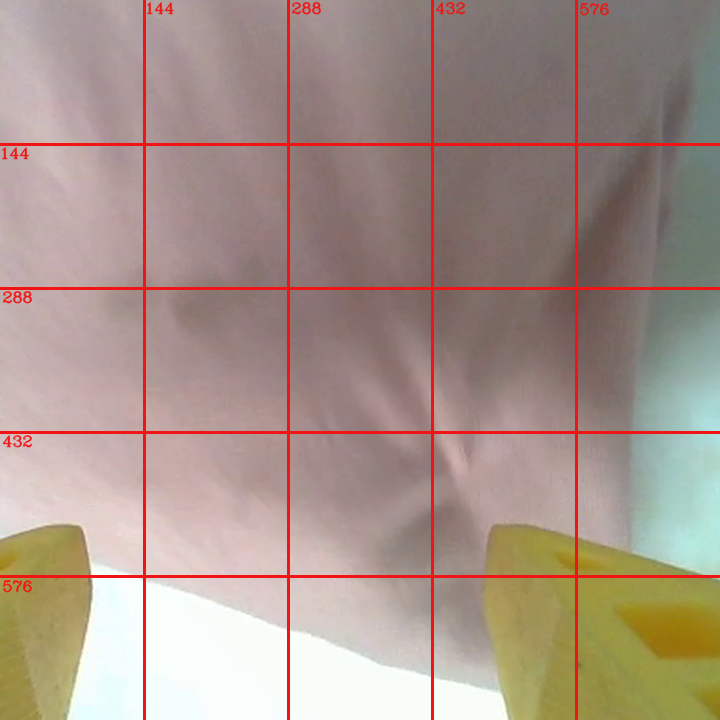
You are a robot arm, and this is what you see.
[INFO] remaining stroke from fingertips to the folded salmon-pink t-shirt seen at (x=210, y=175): 3.9 in
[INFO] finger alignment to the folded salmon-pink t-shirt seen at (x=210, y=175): left by 0.7 in, up by 0.9 in
